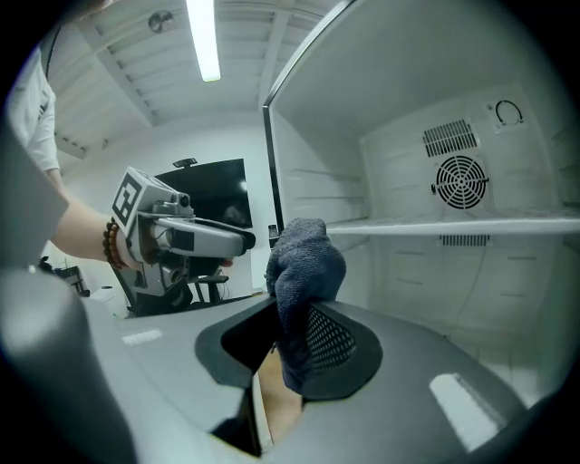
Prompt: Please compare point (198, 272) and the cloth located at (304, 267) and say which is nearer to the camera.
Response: the cloth located at (304, 267)

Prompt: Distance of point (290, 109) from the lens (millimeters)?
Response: 161 millimeters

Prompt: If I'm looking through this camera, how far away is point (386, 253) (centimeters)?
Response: 25 centimeters

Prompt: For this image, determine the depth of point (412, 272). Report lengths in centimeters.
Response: 21 centimeters

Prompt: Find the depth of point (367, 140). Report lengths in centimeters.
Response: 25 centimeters

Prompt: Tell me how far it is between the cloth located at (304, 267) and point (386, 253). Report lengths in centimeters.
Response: 25 centimeters

